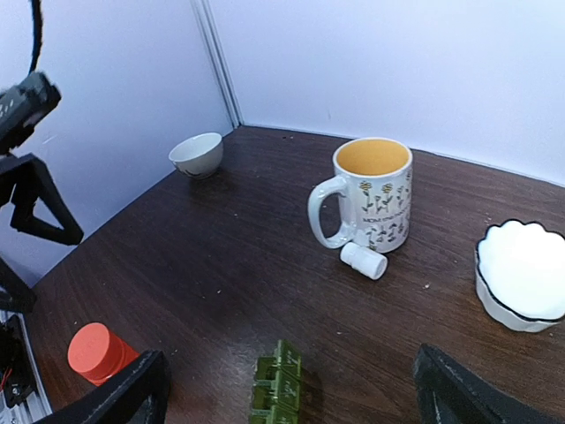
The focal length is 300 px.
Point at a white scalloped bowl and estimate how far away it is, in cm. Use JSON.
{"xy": [518, 256], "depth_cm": 28.2}
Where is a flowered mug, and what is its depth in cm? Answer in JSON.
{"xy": [372, 181], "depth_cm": 28.8}
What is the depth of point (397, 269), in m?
0.34
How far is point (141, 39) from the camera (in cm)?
56.1
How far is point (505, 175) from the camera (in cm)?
41.8
